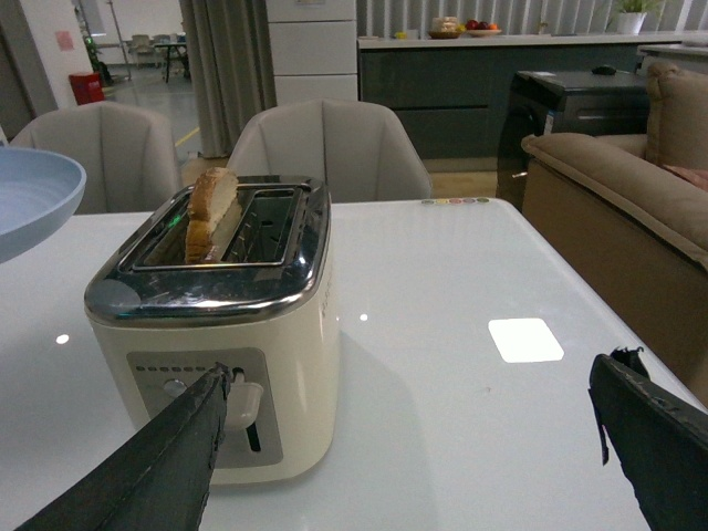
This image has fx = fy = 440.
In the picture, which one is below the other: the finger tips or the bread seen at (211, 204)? the finger tips
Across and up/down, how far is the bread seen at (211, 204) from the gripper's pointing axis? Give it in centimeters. left by 12 cm, down by 5 cm
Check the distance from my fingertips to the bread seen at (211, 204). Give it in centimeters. around 27 cm
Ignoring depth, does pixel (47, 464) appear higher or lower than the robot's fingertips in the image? lower
